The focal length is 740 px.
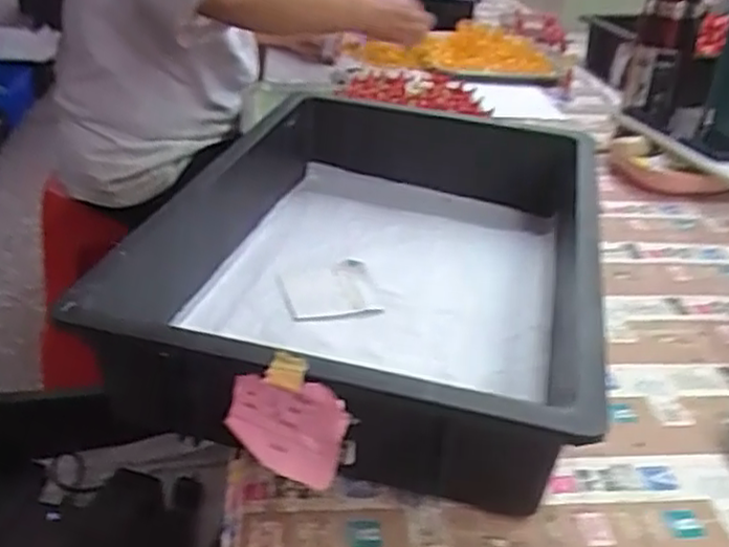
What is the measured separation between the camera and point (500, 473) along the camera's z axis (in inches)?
16.42

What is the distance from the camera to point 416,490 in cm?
44.3

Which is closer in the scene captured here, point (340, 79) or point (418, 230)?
point (418, 230)

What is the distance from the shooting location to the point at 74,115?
1235mm

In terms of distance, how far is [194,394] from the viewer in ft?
1.40

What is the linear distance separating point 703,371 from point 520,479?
0.23 metres

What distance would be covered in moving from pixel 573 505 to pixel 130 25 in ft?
3.51

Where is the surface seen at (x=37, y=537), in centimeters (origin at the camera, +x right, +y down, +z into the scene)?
(-31.2, 25.1, 70.3)

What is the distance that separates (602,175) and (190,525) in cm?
57.9

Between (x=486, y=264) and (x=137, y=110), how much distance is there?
839 millimetres

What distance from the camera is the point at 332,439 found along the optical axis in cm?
39.4

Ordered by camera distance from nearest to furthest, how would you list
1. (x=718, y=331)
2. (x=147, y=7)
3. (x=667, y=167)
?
(x=718, y=331) < (x=667, y=167) < (x=147, y=7)

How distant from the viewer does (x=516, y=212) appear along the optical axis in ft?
2.47

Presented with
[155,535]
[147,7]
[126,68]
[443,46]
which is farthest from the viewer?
[443,46]

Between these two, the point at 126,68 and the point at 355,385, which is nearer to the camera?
the point at 355,385

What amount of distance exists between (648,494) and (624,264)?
291mm

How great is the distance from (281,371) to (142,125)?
0.99 m

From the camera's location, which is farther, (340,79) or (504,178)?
(340,79)

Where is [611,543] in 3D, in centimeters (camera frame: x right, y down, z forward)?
(14.2, 15.5, 42.4)

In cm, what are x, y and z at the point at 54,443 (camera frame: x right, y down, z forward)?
(-33.0, 18.1, 78.5)

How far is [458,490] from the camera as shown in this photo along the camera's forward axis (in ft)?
1.43

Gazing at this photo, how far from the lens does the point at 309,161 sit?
794 millimetres

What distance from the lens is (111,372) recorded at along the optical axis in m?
0.44
